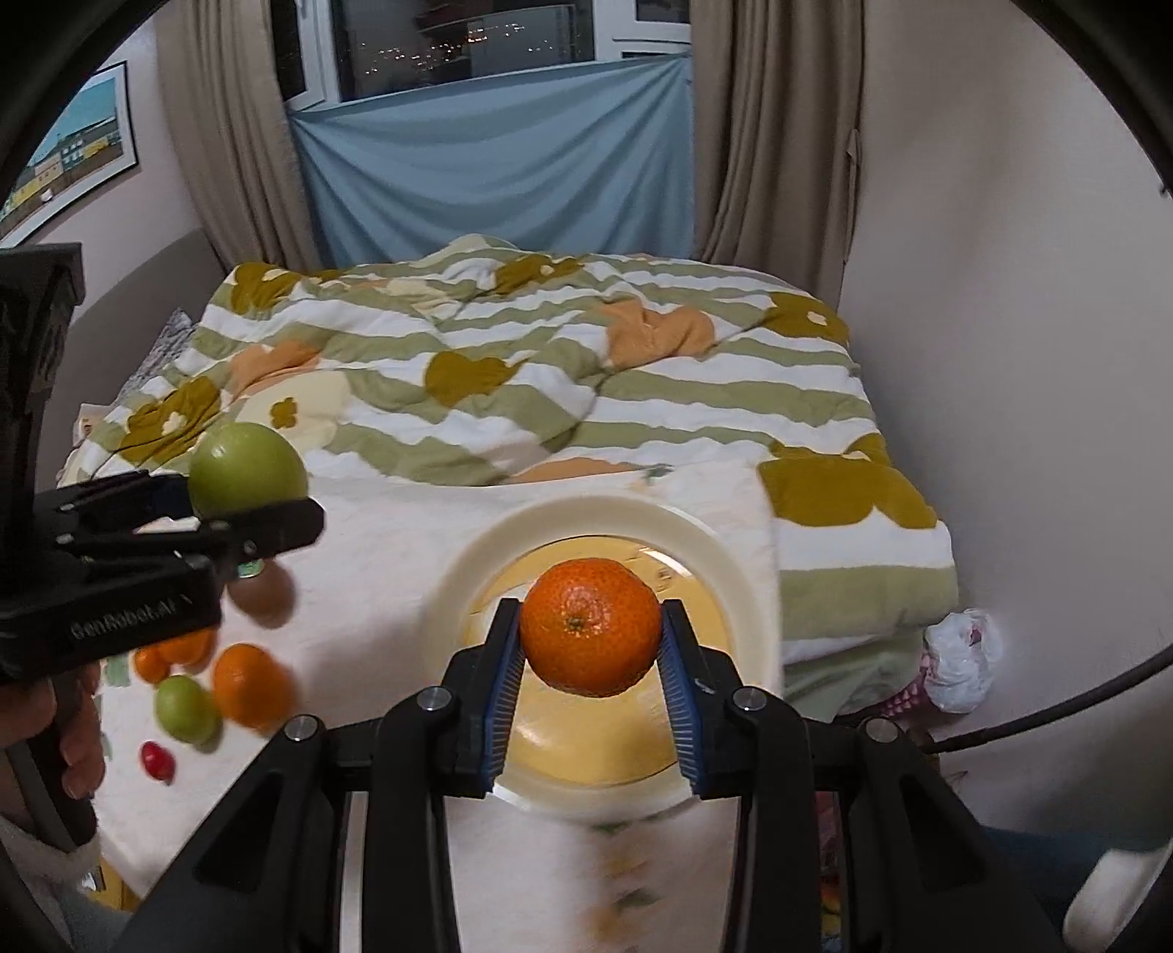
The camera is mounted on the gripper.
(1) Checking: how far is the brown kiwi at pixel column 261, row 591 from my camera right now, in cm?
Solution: 25.7 cm
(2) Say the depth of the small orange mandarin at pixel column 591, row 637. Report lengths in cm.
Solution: 9.6 cm
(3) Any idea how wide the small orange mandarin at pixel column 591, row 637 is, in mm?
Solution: 34 mm
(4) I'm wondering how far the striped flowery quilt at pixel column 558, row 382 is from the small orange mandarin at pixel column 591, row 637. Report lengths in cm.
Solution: 60.0 cm
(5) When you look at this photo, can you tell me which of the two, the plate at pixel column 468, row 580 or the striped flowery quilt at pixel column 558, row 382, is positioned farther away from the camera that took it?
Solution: the striped flowery quilt
